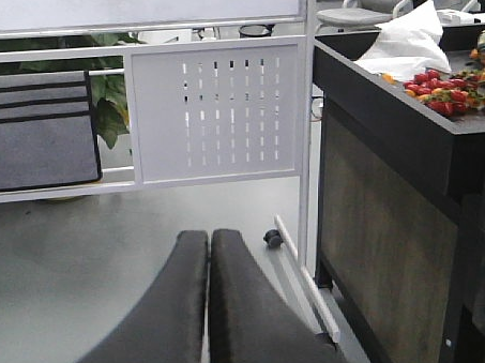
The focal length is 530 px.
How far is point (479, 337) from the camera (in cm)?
85.6
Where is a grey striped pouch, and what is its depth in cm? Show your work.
Pixel: (16, 132)
Edges: (0, 76), (11, 190)
Apparent span = √((11 − 0)² + (190 − 76)²) = 115 px
True span ≈ 29.4 cm
Depth = focal length × true span ÷ apparent span = 530 × 29.4 ÷ 115 = 135.5 cm
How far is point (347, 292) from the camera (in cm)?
135.9
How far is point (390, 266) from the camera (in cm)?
109.8
